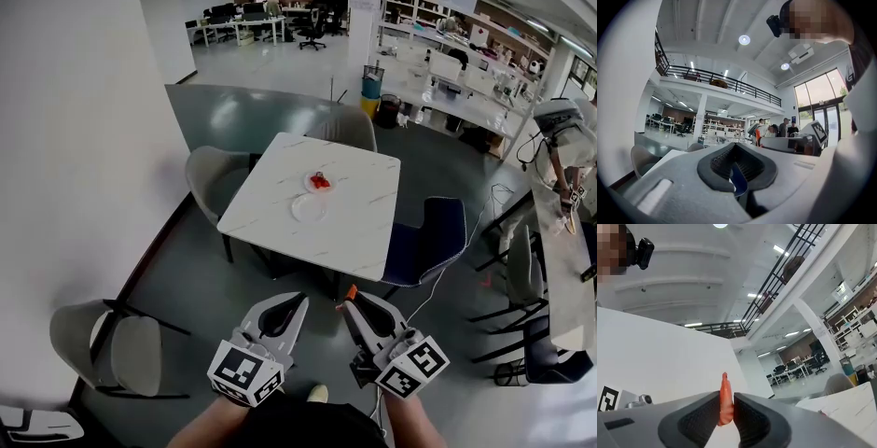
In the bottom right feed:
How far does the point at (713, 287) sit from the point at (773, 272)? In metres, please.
3.200
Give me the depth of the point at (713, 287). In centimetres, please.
493.6
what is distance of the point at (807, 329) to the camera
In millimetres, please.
5882
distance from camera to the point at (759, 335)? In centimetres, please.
369.3
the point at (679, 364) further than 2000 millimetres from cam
Nope
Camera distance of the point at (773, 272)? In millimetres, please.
2900
